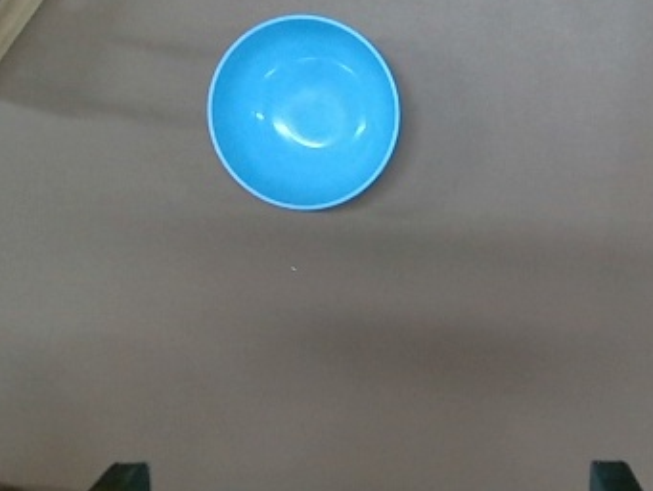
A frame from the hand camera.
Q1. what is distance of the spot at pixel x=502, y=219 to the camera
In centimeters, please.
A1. About 55.7 cm.

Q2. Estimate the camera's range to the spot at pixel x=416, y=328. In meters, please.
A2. Approximately 0.586 m.

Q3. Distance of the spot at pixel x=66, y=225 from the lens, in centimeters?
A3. 61.8 cm or so.

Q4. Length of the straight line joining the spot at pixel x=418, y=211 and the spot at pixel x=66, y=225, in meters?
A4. It's about 0.281 m.

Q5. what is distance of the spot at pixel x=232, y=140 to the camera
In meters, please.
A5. 0.543 m.

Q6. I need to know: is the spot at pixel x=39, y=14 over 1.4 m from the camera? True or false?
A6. false

